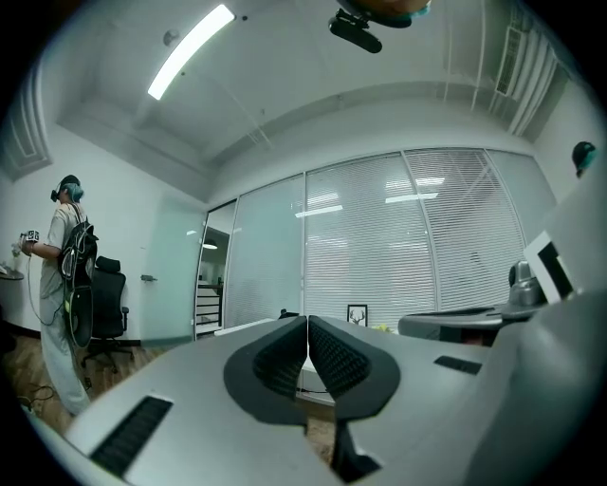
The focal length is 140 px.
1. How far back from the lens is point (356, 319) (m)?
0.95 m
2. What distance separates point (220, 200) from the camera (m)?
2.19 m
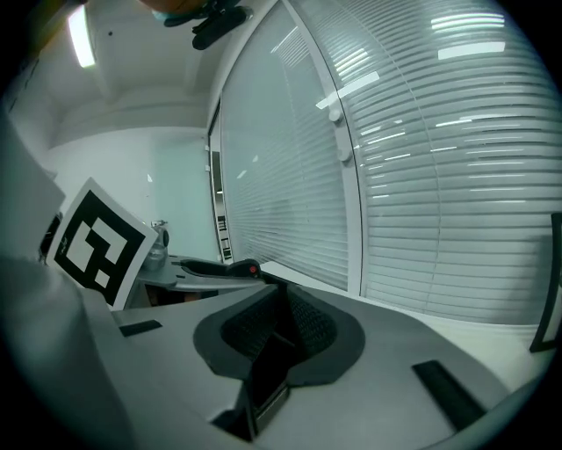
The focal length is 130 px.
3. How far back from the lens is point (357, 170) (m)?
0.26 m
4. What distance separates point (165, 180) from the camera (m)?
1.46 m
